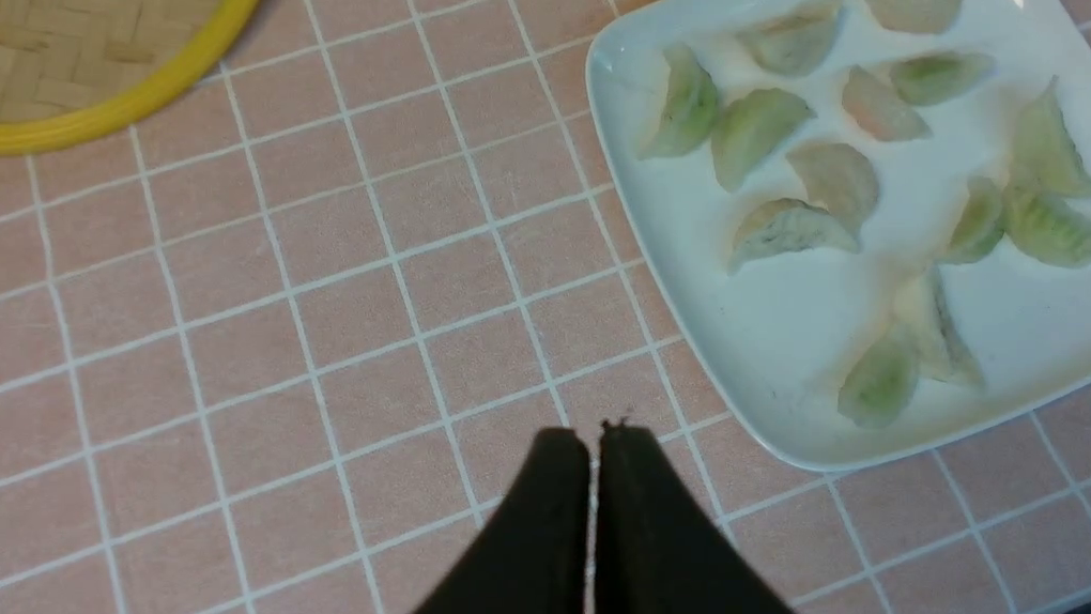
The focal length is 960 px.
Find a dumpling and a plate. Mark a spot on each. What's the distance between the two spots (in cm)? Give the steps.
Dumpling: at (692, 94), depth: about 43.0 cm
Plate: at (778, 322), depth: about 42.1 cm
Gap across the image: about 10.7 cm
Depth gap = 43.0 - 42.1 = 0.9 cm
Distance = sqrt(gap across the image^2 + depth gap^2) = sqrt(10.7^2 + 0.9^2) = 10.7 cm
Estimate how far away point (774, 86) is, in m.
0.458
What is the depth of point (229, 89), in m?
0.461
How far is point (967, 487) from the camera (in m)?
0.404
